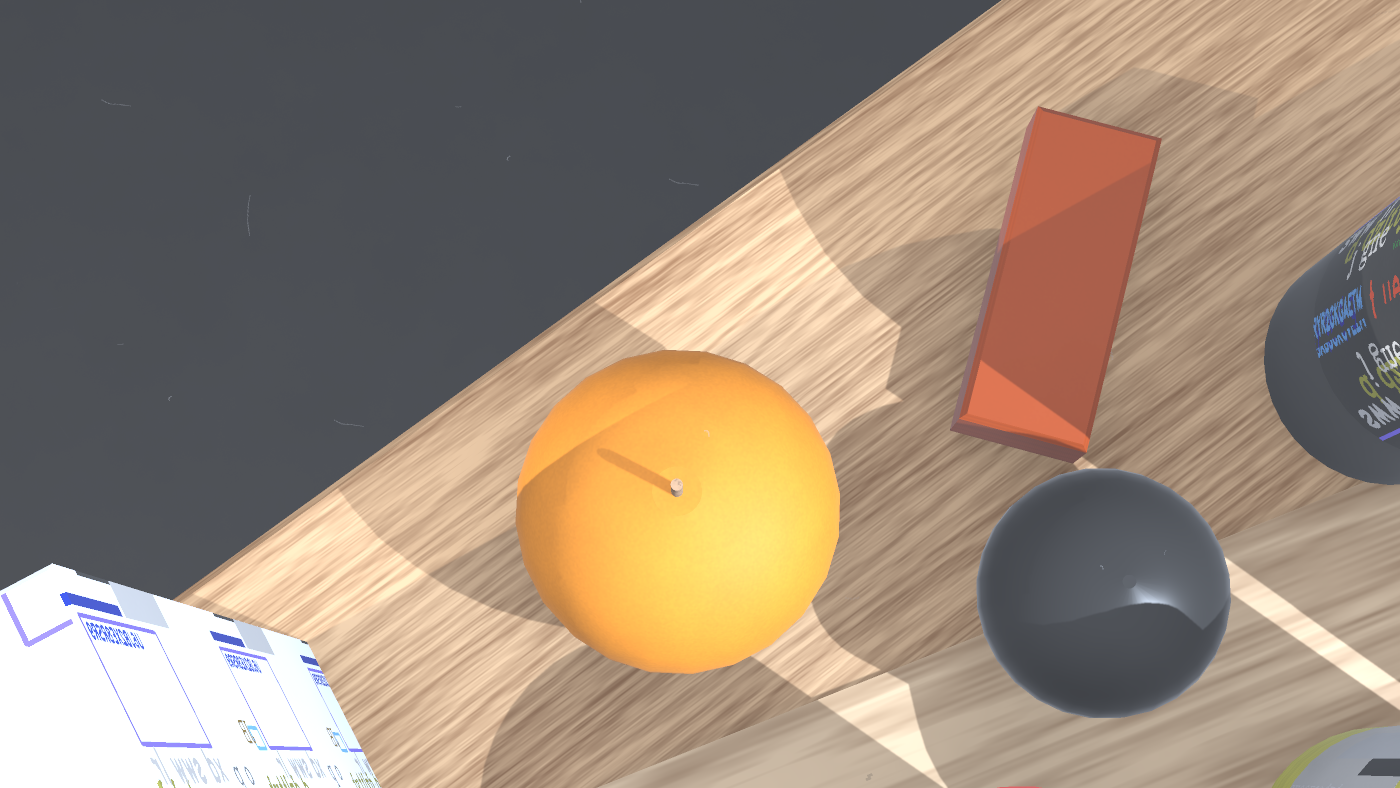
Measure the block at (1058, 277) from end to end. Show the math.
Physical span ≈ 8.2 cm
Opposite edges: (1016, 447), (1098, 122)
Apparent span = √((1098 - 1016)² + (447 - 122)²) = 335 px
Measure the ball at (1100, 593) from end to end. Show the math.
Physical span ≈ 5.5 cm
Opposite edges: (977, 593), (1229, 593)
Apparent span = 1229 - 977 = 252 px
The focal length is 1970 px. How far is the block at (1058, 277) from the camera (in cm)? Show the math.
Depth = focal length × physical span / apparent span = 1970 × 8.2 / 335 = 48.2 cm
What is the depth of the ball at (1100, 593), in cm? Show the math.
Depth = focal length × physical span / apparent span = 1970 × 5.5 / 252 = 43.0 cm
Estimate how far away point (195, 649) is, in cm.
34.8
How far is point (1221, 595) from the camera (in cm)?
43.2
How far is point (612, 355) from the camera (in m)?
0.490
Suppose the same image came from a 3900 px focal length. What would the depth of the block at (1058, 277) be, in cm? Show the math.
Depth = focal length × physical span / apparent span = 3900 × 8.2 / 335 = 95.5 cm
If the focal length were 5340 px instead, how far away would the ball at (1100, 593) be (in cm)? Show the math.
Depth = focal length × physical span / apparent span = 5340 × 5.5 / 252 = 116.5 cm
